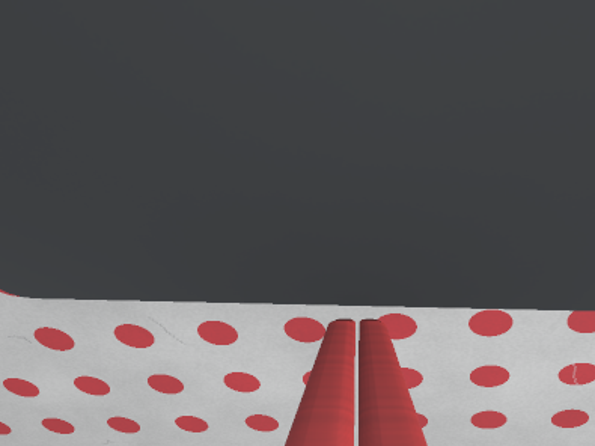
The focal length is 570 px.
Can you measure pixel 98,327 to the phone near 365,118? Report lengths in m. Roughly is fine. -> I'd say 0.09 meters.
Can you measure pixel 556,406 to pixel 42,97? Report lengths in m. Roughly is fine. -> I'd say 0.13 meters.
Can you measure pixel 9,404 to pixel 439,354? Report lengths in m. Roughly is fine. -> I'd say 0.12 meters.
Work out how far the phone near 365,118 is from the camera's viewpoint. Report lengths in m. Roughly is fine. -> 0.08 meters or so.
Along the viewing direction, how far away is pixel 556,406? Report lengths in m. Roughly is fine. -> Approximately 0.14 meters.
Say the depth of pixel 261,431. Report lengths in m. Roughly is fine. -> Close to 0.16 meters.
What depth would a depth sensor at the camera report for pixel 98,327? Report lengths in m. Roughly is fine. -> Close to 0.14 meters.
